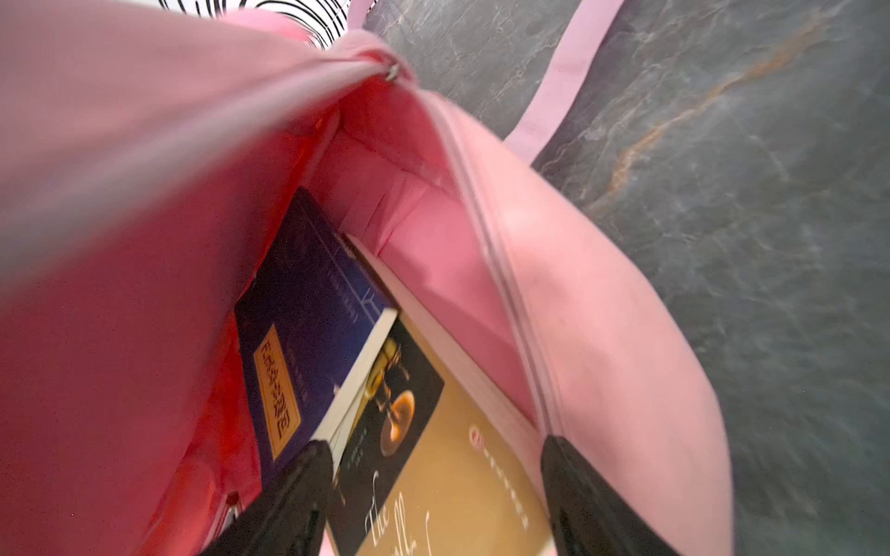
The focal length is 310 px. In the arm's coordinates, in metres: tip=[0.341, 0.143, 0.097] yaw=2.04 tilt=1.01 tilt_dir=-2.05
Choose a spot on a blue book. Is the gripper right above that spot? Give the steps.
Blue book: at (313, 311)
Where the gripper would land: (549, 420)
Offset right in the image ≈ -0.100 m
Offset up in the image ≈ 0.055 m
Image right, in the arm's axes = (cos(yaw), sin(yaw)) = (cos(2.04), sin(2.04)) = (-0.452, 0.892)
Image up, in the arm's axes = (-sin(yaw), cos(yaw)) = (-0.892, -0.452)
Move = offset right · image right + offset up · image up = -0.100 · (-0.452, 0.892) + 0.055 · (-0.892, -0.452) = (-0.004, -0.114) m
New position = tip + move = (0.341, 0.143) + (-0.004, -0.114) = (0.337, 0.029) m
Length of the move = √((-0.004)² + (-0.114)²) = 0.114 m
Lined up (within 0.02 m)? 0.114 ≥ 0.02, so no
